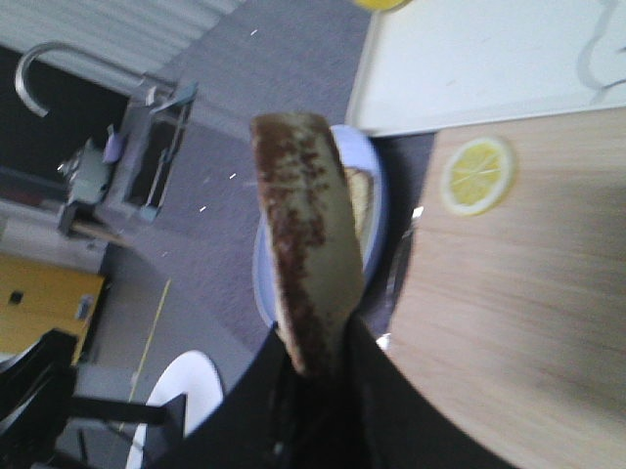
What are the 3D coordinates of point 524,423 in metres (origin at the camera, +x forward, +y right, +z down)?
(0.260, 0.115, 0.107)

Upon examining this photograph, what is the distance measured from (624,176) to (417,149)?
191 millimetres

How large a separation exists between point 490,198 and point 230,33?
36.22 inches

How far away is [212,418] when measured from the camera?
74 millimetres

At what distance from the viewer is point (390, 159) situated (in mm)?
454

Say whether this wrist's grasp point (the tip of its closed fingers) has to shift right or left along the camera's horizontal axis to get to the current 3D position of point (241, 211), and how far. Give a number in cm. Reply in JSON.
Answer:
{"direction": "left", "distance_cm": 10.8}

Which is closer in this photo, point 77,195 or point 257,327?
point 257,327

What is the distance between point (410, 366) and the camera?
33.8cm

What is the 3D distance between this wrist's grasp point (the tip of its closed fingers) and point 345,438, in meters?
0.021

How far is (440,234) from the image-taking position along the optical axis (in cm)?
35.1

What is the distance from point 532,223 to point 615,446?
0.407ft

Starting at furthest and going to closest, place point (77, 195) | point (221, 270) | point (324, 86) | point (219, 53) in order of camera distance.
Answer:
point (77, 195), point (219, 53), point (221, 270), point (324, 86)

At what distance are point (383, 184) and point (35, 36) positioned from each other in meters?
1.703

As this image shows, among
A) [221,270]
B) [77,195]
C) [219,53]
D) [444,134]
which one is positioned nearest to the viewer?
[444,134]

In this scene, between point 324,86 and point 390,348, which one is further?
point 324,86

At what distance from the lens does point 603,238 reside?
25.5cm

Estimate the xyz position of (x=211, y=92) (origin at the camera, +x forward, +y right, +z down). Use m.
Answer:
(1.077, -0.219, -0.292)

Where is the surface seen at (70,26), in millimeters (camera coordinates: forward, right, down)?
(1492, -734, -603)

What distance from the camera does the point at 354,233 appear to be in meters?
0.102

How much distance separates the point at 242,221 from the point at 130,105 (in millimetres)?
1645

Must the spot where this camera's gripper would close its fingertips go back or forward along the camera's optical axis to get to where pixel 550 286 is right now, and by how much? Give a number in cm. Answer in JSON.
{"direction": "forward", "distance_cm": 15.4}

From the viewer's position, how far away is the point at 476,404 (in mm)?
287

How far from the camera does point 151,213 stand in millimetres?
1215

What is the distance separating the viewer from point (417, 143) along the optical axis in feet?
1.411

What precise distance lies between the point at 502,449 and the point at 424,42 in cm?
35.5

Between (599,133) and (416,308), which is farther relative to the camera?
(416,308)

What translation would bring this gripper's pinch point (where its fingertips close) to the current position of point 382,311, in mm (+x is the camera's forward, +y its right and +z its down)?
(286, 58, 42)
